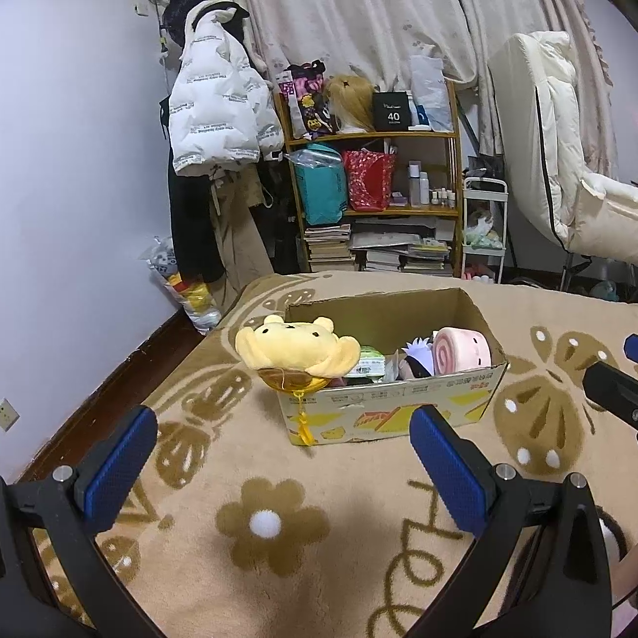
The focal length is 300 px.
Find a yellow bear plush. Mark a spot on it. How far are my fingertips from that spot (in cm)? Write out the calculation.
Where the fingertips would meet: pixel (283, 399), depth ≈ 13.1 cm
Yellow bear plush: pixel (311, 348), depth ≈ 26.3 cm
Forward = object depth − fingertip depth = 26.3 − 13.1 = 13.2 cm
Right of the fingertips ≈ 2.4 cm
Down from the fingertips ≈ -1.0 cm
Distance = √(forward² + right² + down²) = √(13.2² + 2.4² + (-1.0)²) = 13.5 cm
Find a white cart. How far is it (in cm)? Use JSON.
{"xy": [469, 193], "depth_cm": 92.6}
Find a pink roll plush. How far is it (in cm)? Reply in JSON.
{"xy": [458, 351], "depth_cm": 28.4}
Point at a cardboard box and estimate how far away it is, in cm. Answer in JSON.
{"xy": [385, 320], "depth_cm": 39.3}
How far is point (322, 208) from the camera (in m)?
1.146
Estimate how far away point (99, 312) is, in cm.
103.6
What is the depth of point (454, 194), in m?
1.017
